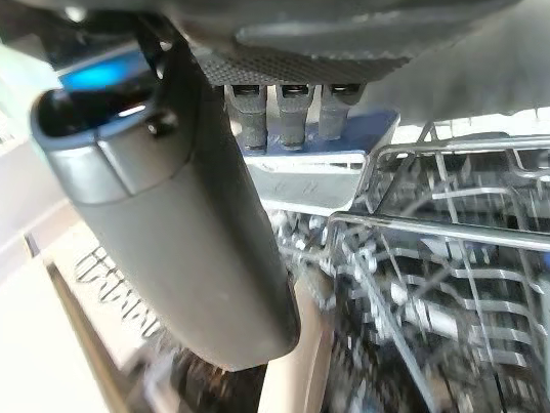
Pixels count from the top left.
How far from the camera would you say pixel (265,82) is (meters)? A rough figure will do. It's 0.09 m away.
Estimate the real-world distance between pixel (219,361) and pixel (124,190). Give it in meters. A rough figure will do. Straight line: 0.06 m.
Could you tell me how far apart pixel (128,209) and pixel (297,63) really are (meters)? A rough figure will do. roughly 0.05 m
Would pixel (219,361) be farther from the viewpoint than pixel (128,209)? Yes
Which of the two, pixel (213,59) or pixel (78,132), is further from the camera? Looks like pixel (213,59).
